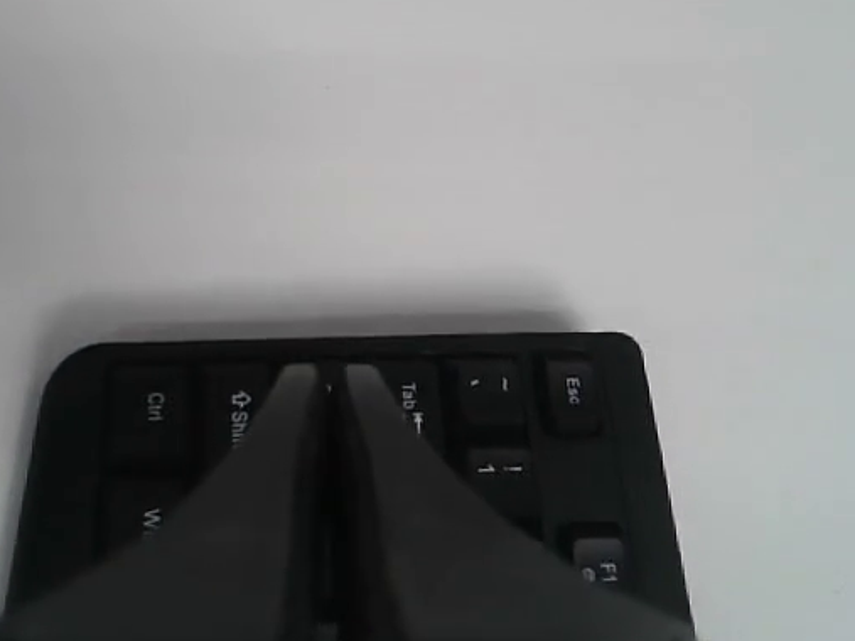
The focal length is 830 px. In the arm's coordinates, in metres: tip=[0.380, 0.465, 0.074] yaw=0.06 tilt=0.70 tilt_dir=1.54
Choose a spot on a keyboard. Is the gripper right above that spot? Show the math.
Keyboard: at (540, 419)
Spot straight below the gripper: (293, 496)
Gap right in the image ≈ 0.054 m
Gap up in the image ≈ 0.017 m
Image right, in the arm's axes = (cos(yaw), sin(yaw)) = (cos(0.06), sin(0.06)) = (0.998, 0.060)
Image up, in the arm's axes = (-sin(yaw), cos(yaw)) = (-0.060, 0.998)
Move = gap right × image right + gap up × image up = 0.054 × (0.998, 0.060) + 0.017 × (-0.060, 0.998) = (0.053, 0.020) m
Goal = tip + move = (0.380, 0.465) + (0.053, 0.020) = (0.433, 0.485) m
Length of the move = √(0.053² + 0.020²) = 0.057 m
Lined up (within 0.02 m)? 0.057 ≥ 0.02, so no
